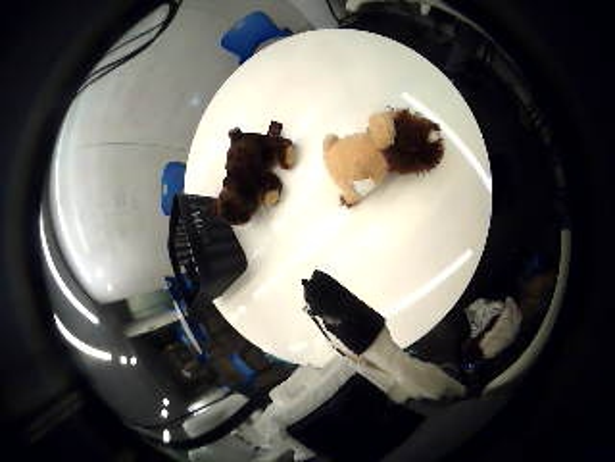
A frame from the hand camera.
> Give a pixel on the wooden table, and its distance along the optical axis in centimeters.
The camera can't see the wooden table from here.
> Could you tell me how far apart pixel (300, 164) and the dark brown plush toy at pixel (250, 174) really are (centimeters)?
9.6 cm.
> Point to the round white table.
(414, 251)
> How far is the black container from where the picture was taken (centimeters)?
27.6 cm.
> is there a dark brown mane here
Yes.
